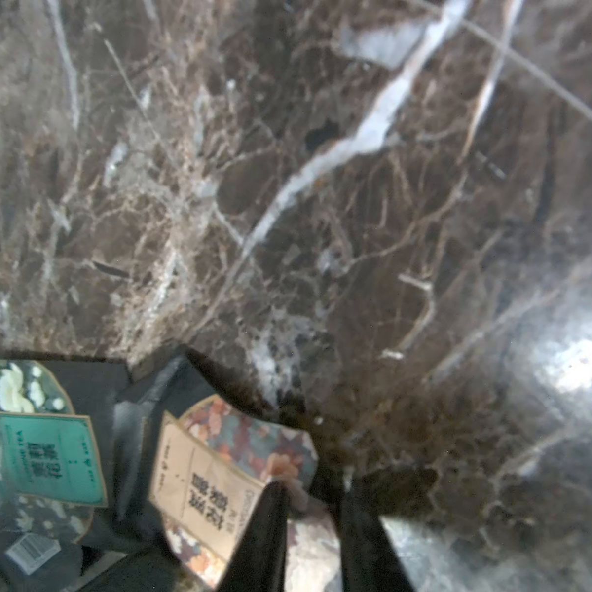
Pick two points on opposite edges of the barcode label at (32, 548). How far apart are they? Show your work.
Actual span ≈ 1.7 cm
Opposite edges: (21, 535), (45, 563)
Span in the image = √((45 − 21)² + (563 − 535)²) = 37 px
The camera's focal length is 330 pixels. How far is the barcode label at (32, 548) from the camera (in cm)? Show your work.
Distance = focal length × actual span ÷ span in the image = 330 × 1.7 ÷ 37 = 15.2 cm
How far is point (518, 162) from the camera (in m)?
0.067
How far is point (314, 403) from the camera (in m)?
0.095
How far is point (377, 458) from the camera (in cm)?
9.1
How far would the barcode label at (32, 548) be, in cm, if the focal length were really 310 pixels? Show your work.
Distance = focal length × actual span ÷ span in the image = 310 × 1.7 ÷ 37 = 14.2 cm
